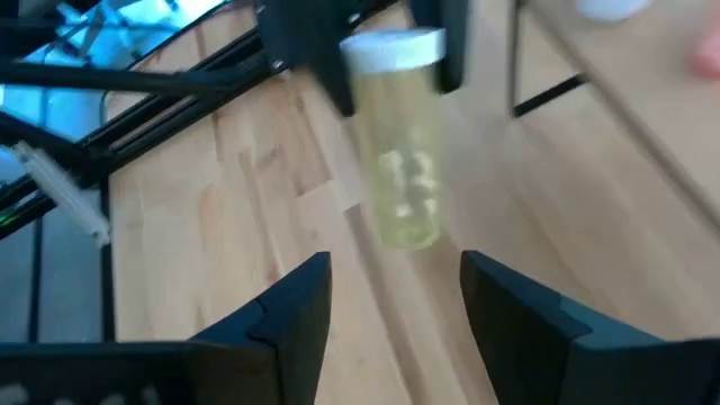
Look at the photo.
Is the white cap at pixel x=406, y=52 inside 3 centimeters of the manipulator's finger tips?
Nope
